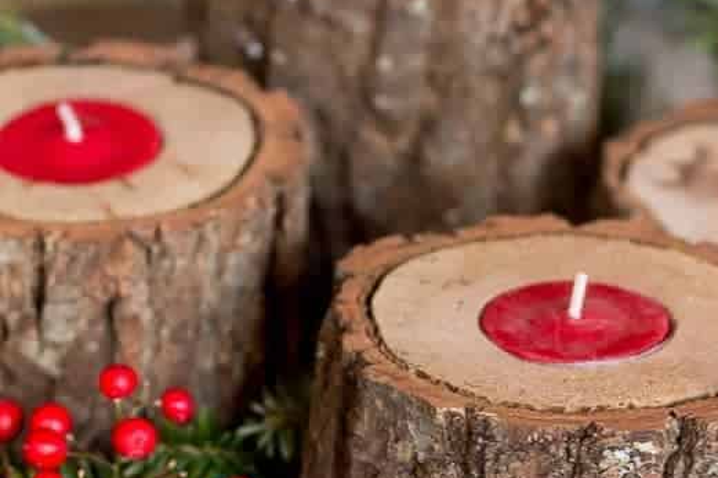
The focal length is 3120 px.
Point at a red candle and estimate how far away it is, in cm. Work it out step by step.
Position in the image: (575, 322)
Opposite edges: (479, 321), (670, 323)
Size in the image = sqrt((670 - 479)^2 + (323 - 321)^2) = 191 px
True size ≈ 3.8 cm
Depth = focal length * true size / size in the image = 3120 * 3.8 / 191 = 62.1 cm
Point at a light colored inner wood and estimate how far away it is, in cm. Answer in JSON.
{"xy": [493, 375], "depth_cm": 61.3}
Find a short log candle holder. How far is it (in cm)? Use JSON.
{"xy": [547, 453], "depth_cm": 59.7}
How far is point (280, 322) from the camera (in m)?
0.706
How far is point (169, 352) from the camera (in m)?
0.680
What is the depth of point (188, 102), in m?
0.714
